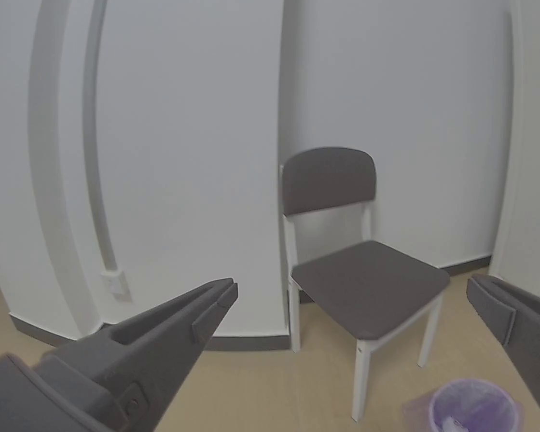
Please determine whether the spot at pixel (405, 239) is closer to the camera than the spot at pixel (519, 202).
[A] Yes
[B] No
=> [B]
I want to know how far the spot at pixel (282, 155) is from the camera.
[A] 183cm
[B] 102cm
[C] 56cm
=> [B]
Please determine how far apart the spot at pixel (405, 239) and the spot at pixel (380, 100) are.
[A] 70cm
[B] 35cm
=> [A]
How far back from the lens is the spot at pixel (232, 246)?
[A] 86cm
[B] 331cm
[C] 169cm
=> [A]
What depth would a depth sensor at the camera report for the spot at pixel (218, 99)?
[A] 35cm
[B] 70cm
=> [B]
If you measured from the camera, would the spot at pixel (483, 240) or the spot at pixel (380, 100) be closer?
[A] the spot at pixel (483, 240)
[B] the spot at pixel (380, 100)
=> [B]
